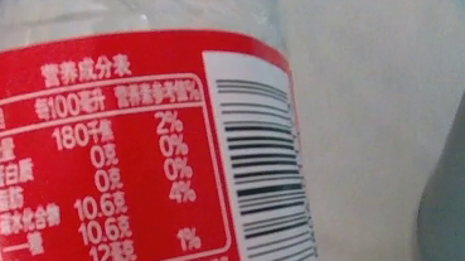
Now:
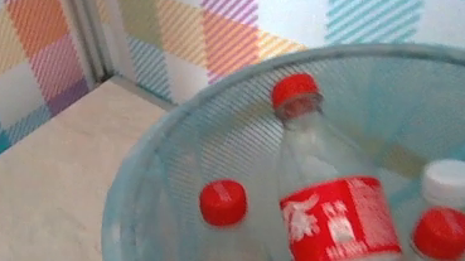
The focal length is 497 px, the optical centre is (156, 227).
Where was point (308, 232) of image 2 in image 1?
out of view
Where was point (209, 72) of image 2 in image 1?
out of view
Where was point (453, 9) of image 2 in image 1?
out of view
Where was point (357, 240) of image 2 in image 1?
out of view
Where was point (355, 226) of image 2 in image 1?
out of view
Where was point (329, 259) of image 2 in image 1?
out of view
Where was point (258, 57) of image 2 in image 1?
out of view
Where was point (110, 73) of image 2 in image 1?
out of view
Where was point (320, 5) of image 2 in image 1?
out of view
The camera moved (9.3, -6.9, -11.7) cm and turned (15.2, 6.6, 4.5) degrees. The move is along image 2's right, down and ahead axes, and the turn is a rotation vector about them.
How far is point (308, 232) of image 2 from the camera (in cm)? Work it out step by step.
In image 1: out of view, so can't triangulate
Depth: about 27.5 cm
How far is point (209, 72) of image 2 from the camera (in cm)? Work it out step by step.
In image 1: out of view, so can't triangulate
Depth: about 67.0 cm
